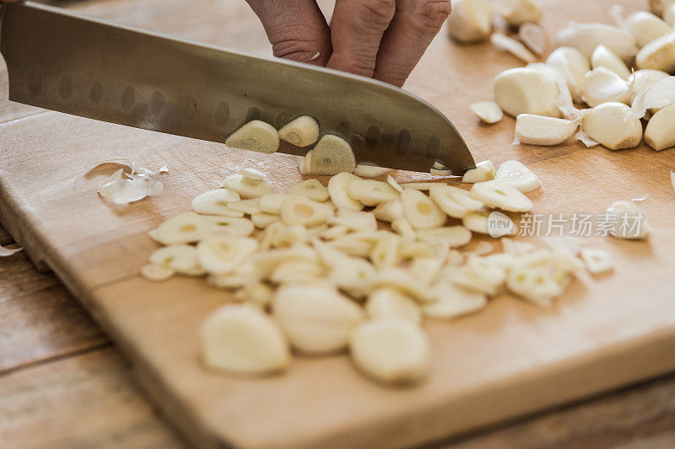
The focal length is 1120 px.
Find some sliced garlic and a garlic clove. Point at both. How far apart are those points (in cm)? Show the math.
Sliced garlic: at (315, 317), depth: about 31.6 cm
Garlic clove: at (526, 93), depth: about 44.6 cm
Offset in the image plane: about 11.3 cm
Depth offset = 44.6 - 31.6 = 13.0 cm
Distance = sqrt(offset in the image plane^2 + depth offset^2) = sqrt(11.3^2 + 13.0^2) = 17.2 cm
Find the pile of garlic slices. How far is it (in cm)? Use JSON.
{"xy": [353, 265], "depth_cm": 34.3}
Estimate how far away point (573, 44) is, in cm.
49.7
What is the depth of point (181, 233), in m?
0.367
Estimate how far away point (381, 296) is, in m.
0.327
